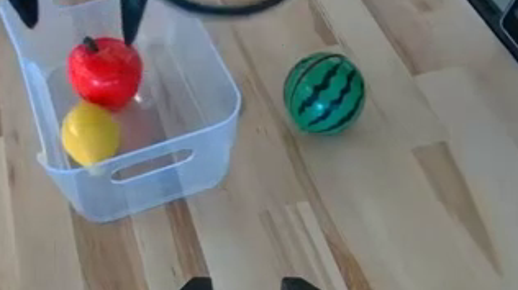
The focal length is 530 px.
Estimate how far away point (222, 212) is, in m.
0.402
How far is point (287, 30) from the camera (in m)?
0.495
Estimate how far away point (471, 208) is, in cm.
39.3
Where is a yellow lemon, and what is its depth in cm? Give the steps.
Position in the image: (89, 126)
Opposite edges: (70, 155), (110, 114)
Apparent size = sqrt((110 - 70)^2 + (155 - 114)^2) = 57 px
True size ≈ 4.3 cm
Distance = focal length * true size / apparent size = 530 * 4.3 / 57 = 40.0 cm
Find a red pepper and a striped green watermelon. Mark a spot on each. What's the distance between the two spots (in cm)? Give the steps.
Red pepper: at (102, 59), depth ≈ 40.6 cm
Striped green watermelon: at (325, 90), depth ≈ 39.5 cm
Offset in the image plane ≈ 17.0 cm
Depth offset = 40.6 - 39.5 = 1.1 cm
Distance = sqrt(offset in the image plane^2 + depth offset^2) = sqrt(17.0^2 + 1.1^2) = 17.0 cm
